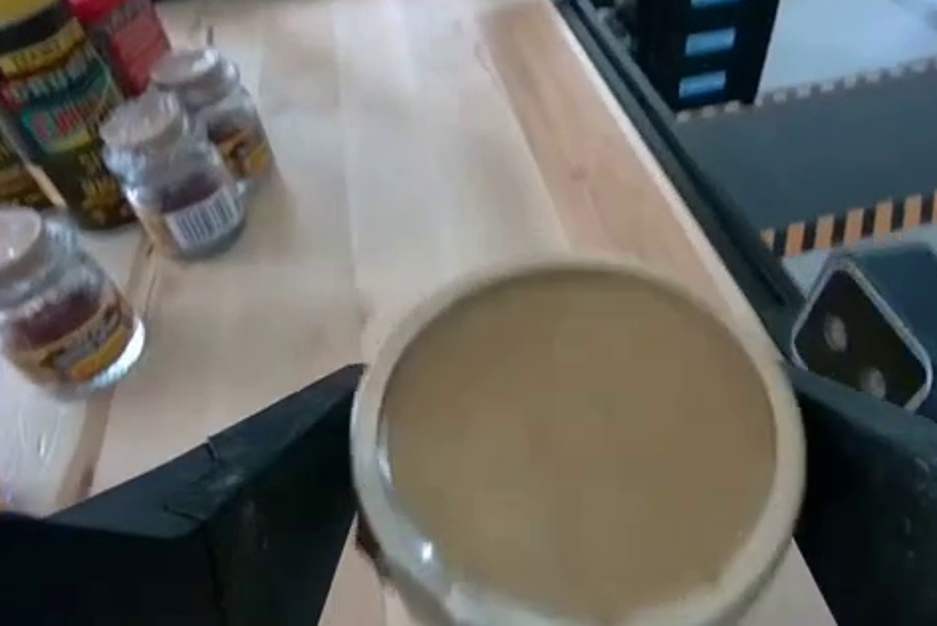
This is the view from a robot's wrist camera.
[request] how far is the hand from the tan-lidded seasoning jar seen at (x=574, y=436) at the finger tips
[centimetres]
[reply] ~2.2 centimetres
